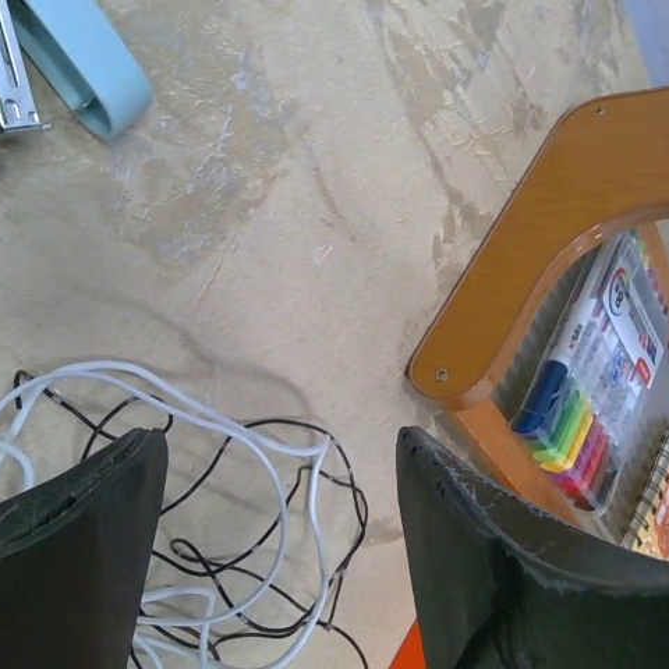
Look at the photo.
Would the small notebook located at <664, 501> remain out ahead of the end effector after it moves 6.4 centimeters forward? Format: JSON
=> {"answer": true}
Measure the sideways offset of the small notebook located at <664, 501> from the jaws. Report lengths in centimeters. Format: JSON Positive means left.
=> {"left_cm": -25.8}
